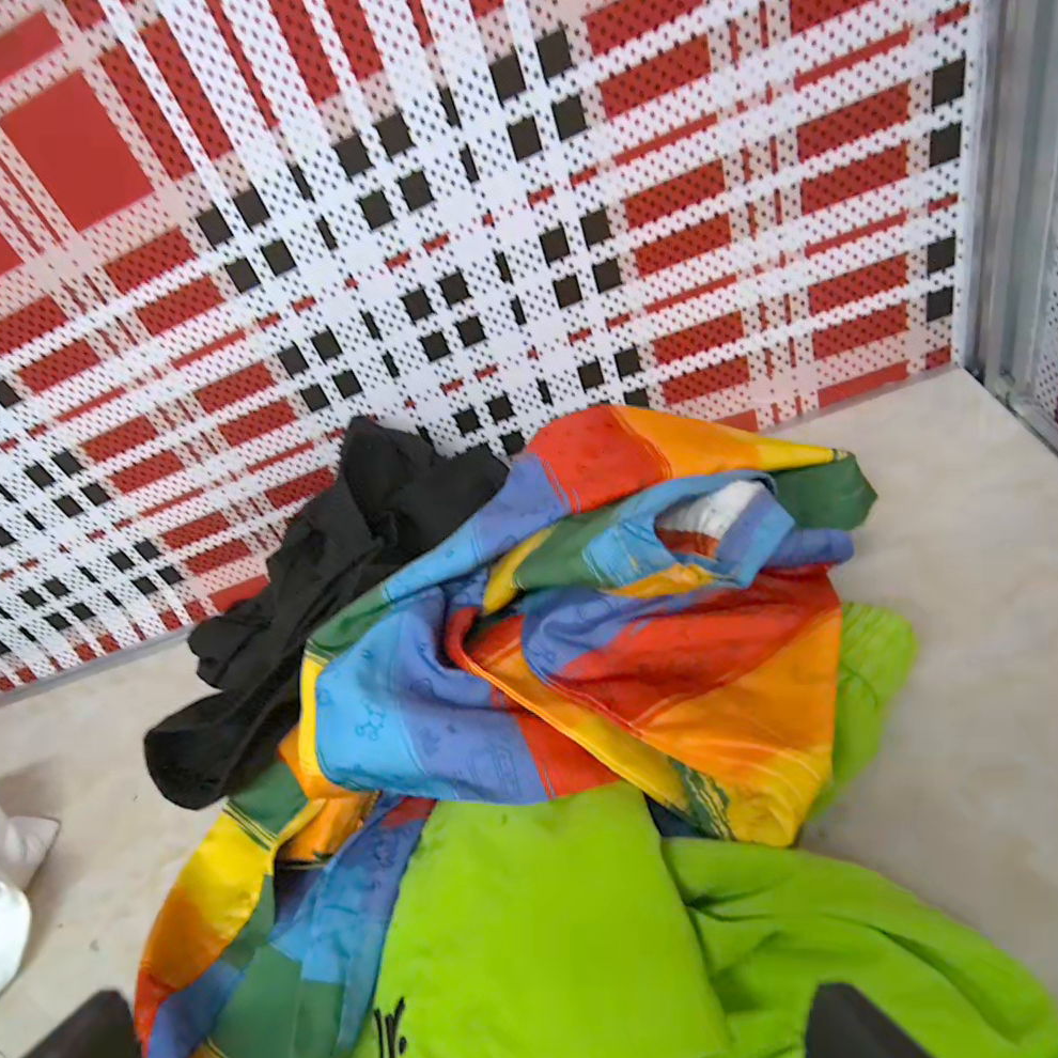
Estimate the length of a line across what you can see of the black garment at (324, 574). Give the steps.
True size ≈ 30.5 cm
Edges: (153, 779), (431, 448)
Size in the image = √((431 - 153)² + (779 - 448)²) = 432 px
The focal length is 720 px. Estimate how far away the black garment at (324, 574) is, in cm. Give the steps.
Depth = focal length · true size / size in the image = 720 · 30.5 / 432 = 50.8 cm
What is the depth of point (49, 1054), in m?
0.079
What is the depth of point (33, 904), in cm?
53.2
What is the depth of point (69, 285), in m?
0.527
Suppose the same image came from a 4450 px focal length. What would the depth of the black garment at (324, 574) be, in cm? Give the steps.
Depth = focal length · true size / size in the image = 4450 · 30.5 / 432 = 314.2 cm
